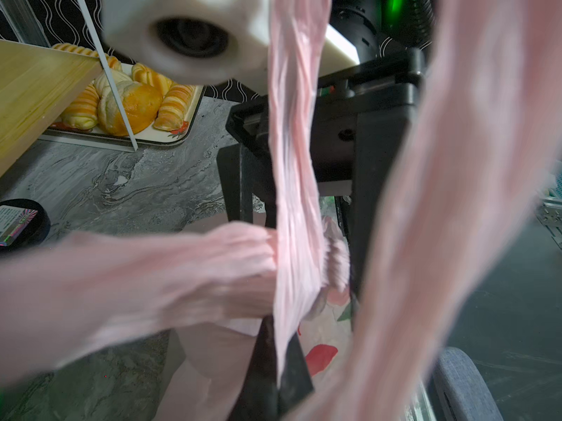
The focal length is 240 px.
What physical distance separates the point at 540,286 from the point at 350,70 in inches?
23.94

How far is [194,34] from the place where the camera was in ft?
0.218

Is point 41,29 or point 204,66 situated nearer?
point 204,66

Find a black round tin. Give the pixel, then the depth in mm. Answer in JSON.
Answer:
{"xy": [4, 225], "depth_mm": 313}

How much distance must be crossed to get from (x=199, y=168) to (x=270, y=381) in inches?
17.31

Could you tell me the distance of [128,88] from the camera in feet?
1.457

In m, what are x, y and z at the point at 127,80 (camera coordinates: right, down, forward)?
(-0.339, -0.268, 0.503)

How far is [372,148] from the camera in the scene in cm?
8.6

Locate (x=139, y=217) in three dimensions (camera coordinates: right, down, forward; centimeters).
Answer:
(-22.8, 1.0, 37.9)

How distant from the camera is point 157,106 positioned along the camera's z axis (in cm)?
49.0

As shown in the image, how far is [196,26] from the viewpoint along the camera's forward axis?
0.209 feet

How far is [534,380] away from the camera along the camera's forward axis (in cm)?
35.7

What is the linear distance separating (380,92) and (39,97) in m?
0.362

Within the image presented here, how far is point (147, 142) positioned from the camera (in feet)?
1.488

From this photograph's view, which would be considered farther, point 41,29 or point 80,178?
point 41,29

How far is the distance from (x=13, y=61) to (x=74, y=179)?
0.167 m

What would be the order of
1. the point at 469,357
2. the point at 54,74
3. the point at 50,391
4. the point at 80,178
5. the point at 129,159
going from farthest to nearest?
the point at 129,159, the point at 80,178, the point at 469,357, the point at 54,74, the point at 50,391

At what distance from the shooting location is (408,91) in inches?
3.30
